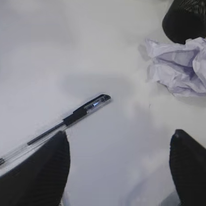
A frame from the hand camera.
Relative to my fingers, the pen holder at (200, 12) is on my right.
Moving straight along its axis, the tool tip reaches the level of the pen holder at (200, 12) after 22.3 cm.
